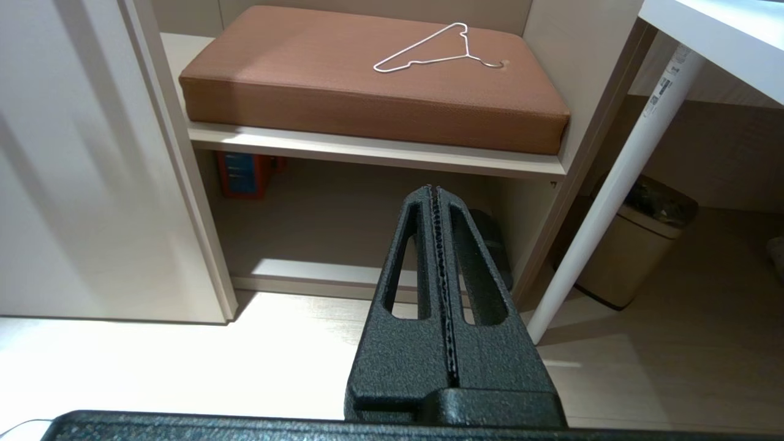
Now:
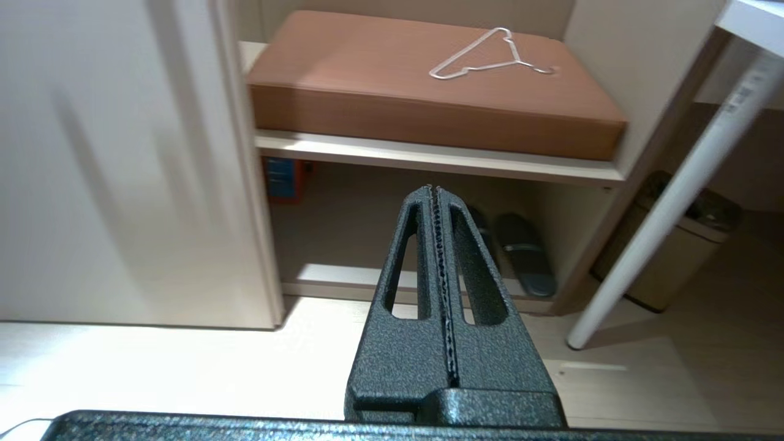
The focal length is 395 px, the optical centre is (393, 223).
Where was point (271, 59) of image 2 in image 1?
[213, 53]
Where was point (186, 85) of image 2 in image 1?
[104, 76]
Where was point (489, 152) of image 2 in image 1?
[432, 146]
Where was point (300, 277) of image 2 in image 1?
[255, 271]
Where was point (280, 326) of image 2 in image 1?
[233, 320]
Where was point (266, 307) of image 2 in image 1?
[216, 301]
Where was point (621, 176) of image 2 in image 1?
[564, 170]
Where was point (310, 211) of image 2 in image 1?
[272, 206]
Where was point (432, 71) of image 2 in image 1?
[376, 64]
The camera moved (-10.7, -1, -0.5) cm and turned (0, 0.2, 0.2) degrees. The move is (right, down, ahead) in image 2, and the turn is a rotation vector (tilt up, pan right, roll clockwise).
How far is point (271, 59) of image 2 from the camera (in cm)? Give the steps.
In image 1: (213, 53)
Lens distortion: small
With the camera's turn undone = (213, 53) rotated by (0, -0.2, -0.2) degrees = (211, 53)
Shift in x = 211 - 271 = -60 px
Pixels from centre = 211 - 393 = -182 px
Depth = (focal length * move right - pixels from centre * move ahead) / shift = (395 * (-10.7) - (-182) * (-0.5)) / (-60) = (-4226.5 - 91) / (-60) = -4317.5 / (-60) = 72.0 cm
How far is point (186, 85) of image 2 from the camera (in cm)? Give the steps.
In image 1: (104, 76)
Lens distortion: small
With the camera's turn undone = (104, 76) rotated by (0, -0.2, -0.2) degrees = (101, 77)
Shift in x = 101 - 186 = -85 px
Pixels from centre = 101 - 393 = -292 px
Depth = (focal length * move right - pixels from centre * move ahead) / shift = (395 * (-10.7) - (-292) * (-0.5)) / (-85) = (-4226.5 - 146) / (-85) = -4372.5 / (-85) = 51.4 cm
